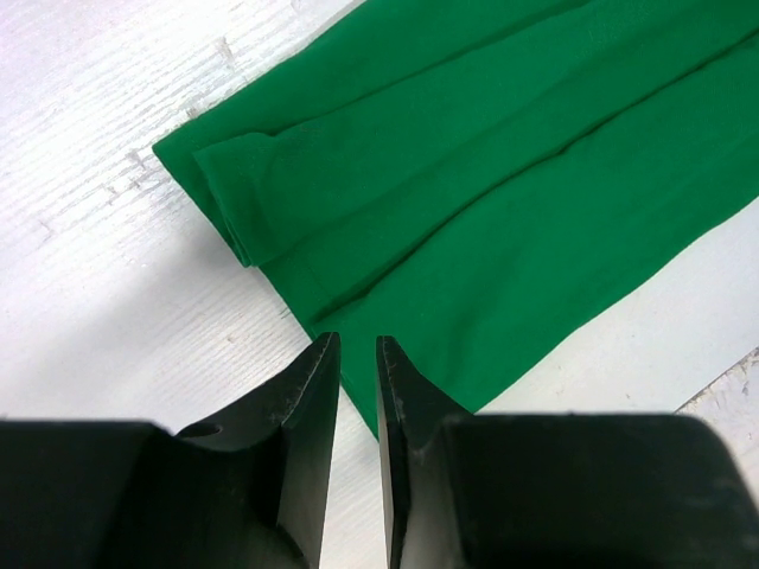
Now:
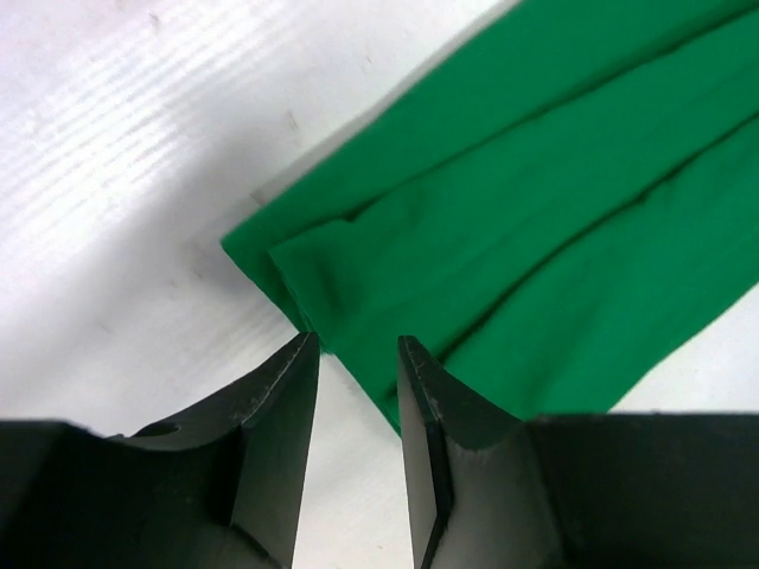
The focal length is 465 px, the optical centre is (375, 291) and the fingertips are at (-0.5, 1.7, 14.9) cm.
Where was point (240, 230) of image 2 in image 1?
[170, 137]
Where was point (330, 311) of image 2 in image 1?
[252, 220]
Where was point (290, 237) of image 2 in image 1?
[215, 143]
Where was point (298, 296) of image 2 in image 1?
[221, 202]
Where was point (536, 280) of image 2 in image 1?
[462, 219]
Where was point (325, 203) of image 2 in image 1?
[252, 119]
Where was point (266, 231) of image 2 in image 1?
[194, 139]
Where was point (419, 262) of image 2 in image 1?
[342, 184]
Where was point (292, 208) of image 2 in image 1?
[218, 120]
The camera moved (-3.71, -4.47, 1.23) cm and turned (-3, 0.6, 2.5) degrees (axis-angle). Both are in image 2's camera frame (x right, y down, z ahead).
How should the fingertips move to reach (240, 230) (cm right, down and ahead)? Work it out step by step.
Same point in image 1: (170, 137)
Lens distortion: small
Without the rotation = (170, 137) rotated by (3, -0.6, -2.5) degrees = (153, 118)
Parallax in y = 118 - 230 = -112 px
Pixels from centre = 118 - 291 = -173 px
Depth = (focal length * move down - pixels from centre * move ahead) / parallax = (465 * (-4.47) - (-173) * 1.23) / (-112) = (-2078.55 - (-212.79)) / (-112) = -1865.76 / (-112) = 16.7 cm
Right of the camera = (x - centre x) * depth / focal length = (240 - 375) * 16.7 / 465 = -4.8 cm
Down from the camera = (y - centre y) * depth / focal length = (230 - 291) * 16.7 / 465 = -2.2 cm
From the fingertips = (right, down, depth) - fingertips = (-4.8, -2.2, 16.7) - (-0.5, 1.7, 14.9) = (-4.3, -3.9, 1.8) cm
Is that point where the fingertips would close? no
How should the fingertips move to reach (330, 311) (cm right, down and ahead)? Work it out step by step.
Same point in image 1: (252, 220)
Lens distortion: small
Without the rotation = (252, 220) rotated by (3, -0.6, -2.5) degrees = (242, 200)
Parallax in y = 200 - 311 = -111 px
Pixels from centre = 200 - 291 = -91 px
Depth = (focal length * move down - pixels from centre * move ahead) / parallax = (465 * (-4.47) - (-91) * 1.23) / (-111) = (-2078.55 - (-111.93)) / (-111) = -1966.62 / (-111) = 17.7 cm
Right of the camera = (x - centre x) * depth / focal length = (330 - 375) * 17.7 / 465 = -1.7 cm
Down from the camera = (y - centre y) * depth / focal length = (311 - 291) * 17.7 / 465 = 0.8 cm
From the fingertips = (right, down, depth) - fingertips = (-1.7, 0.8, 17.7) - (-0.5, 1.7, 14.9) = (-1.2, -0.9, 2.8) cm
Is that point where the fingertips would close? no
